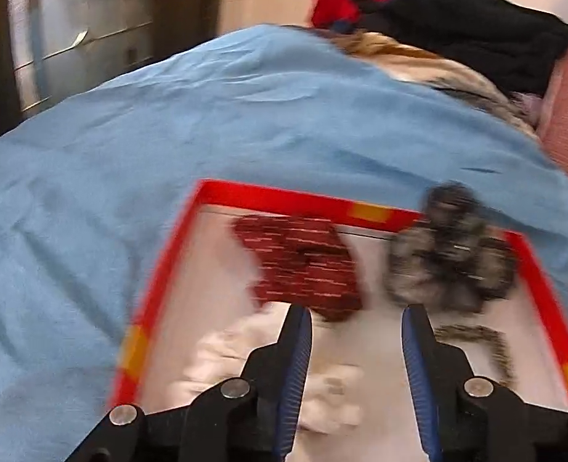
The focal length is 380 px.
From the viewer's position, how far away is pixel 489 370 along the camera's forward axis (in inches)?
7.95

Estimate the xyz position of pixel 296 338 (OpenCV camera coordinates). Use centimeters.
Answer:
(0.3, 3.0, 10.4)

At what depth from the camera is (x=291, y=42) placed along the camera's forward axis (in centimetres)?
51.2

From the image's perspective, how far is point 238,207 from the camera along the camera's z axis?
11.05 inches

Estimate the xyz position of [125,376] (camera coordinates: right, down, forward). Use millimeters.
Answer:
(-78, 68, 161)

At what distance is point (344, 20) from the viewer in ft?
2.056

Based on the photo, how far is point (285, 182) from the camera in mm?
330

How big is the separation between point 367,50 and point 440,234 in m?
0.456

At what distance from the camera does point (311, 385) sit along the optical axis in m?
0.157

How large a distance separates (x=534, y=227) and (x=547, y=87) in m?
0.351

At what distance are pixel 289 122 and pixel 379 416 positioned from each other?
12.63 inches

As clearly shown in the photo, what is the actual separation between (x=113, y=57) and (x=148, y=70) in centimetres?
39.7

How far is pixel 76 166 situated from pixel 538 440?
370 mm

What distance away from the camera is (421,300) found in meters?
0.223

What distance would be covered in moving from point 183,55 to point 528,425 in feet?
1.940

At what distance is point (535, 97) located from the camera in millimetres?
492

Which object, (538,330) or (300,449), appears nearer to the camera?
(300,449)

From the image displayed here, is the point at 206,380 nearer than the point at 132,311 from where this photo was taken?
Yes

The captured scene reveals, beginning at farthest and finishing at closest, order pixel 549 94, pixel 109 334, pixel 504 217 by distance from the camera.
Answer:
pixel 549 94
pixel 504 217
pixel 109 334

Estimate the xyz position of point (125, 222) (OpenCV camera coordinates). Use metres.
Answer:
(-0.121, -0.005, 0.270)

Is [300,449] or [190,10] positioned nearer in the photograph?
[300,449]

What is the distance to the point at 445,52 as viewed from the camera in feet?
1.712

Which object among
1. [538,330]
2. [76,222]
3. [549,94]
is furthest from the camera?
[549,94]
